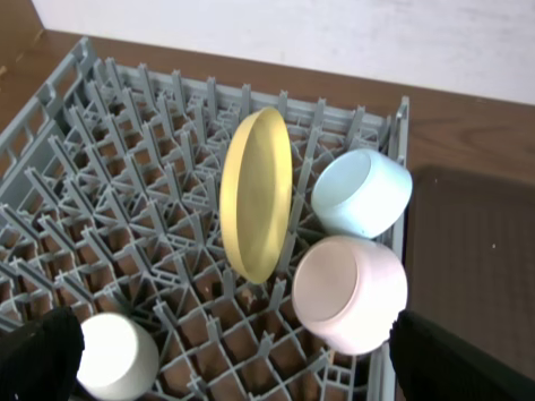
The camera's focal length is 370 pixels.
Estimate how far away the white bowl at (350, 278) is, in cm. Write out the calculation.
Real span ≈ 10.5 cm
Edge pixels: (323, 338), (374, 242)
Span in the image = √((374 - 323)² + (338 - 242)²) = 109 px
Distance from the camera = focal length × real span / span in the image = 370 × 10.5 / 109 = 35.6 cm
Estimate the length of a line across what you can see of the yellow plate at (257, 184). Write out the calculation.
Real span ≈ 16.5 cm
Edge pixels: (249, 280), (261, 110)
Span in the image = √((261 - 249)² + (280 - 110)²) = 170 px
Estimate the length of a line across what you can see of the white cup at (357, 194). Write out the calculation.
Real span ≈ 10.2 cm
Edge pixels: (321, 173), (396, 218)
Span in the image = √((396 - 321)² + (218 - 173)²) = 87 px
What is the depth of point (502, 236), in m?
0.48
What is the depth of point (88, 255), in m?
0.47
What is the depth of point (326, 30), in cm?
60.0
